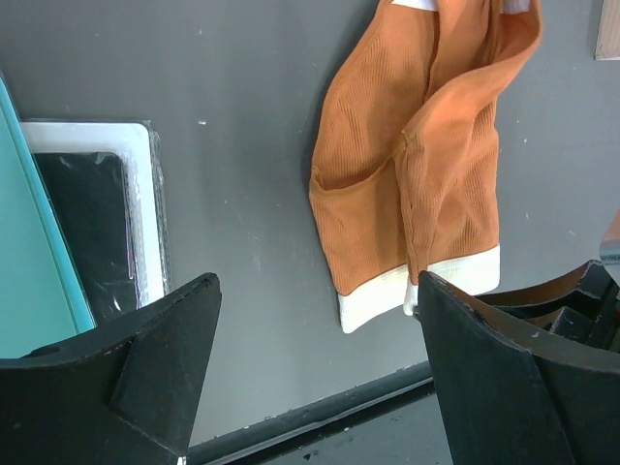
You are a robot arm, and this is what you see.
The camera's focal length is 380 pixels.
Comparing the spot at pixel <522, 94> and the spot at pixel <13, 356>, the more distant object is the spot at pixel <522, 94>.
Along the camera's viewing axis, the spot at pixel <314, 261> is 0.278 m out.
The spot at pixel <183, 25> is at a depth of 0.206 m.
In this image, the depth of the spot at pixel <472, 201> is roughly 0.296 m.
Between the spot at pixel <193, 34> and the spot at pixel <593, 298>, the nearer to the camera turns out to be the spot at pixel <593, 298>.
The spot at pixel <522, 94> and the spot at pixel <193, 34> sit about 0.267 m from each other.
